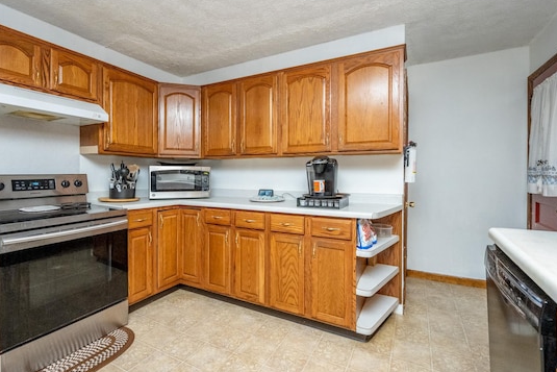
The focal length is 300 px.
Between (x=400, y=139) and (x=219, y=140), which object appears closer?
(x=400, y=139)

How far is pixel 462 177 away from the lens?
10.4ft

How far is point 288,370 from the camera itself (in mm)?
1770

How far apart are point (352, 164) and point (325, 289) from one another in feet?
3.79

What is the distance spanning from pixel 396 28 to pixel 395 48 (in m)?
0.22

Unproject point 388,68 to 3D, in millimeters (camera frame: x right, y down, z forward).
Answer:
(826, -889, 2269)

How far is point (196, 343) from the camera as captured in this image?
200 centimetres

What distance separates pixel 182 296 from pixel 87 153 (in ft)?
5.11

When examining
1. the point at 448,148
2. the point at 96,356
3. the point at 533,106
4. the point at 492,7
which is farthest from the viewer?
the point at 448,148

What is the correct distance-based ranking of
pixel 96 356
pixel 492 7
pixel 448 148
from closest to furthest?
pixel 96 356
pixel 492 7
pixel 448 148

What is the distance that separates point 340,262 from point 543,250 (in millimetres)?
1143

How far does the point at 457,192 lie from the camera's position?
10.5 feet

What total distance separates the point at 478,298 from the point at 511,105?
1.86m

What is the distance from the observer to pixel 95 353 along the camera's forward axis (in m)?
1.83

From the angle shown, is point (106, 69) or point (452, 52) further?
point (452, 52)

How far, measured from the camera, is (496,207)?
3061 mm

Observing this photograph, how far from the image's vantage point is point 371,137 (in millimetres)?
2336

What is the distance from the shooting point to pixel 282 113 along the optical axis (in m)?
2.66

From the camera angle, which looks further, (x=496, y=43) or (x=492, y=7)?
(x=496, y=43)

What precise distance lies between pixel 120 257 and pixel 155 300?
0.69 m

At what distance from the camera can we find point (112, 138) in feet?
8.08

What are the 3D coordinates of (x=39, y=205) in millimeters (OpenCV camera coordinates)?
(-1824, 150, 2150)

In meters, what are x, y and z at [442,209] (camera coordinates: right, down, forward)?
(1.75, 0.25, 3.27)
